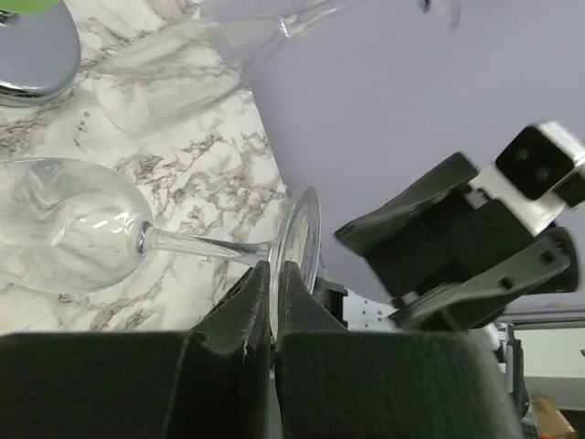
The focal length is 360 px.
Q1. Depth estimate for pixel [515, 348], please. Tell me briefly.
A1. The distance between the lens and pixel [515, 348] is 21.1 inches.

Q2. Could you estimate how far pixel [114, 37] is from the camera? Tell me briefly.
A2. Pixel [114, 37] appears at a camera distance of 16.2 inches.

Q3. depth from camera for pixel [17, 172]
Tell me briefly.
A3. In camera coordinates, pixel [17, 172] has a depth of 10.4 inches.

